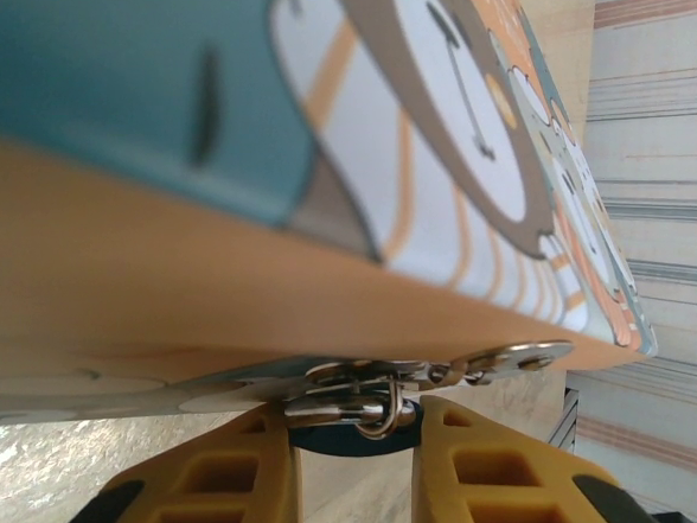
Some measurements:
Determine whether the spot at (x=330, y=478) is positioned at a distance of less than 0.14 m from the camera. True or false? False.
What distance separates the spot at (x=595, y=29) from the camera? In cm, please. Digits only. 54.4
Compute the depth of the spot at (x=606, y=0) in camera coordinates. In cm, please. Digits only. 53.2
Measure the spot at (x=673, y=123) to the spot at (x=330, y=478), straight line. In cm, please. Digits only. 53.8
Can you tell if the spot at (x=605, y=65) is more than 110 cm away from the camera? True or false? False.
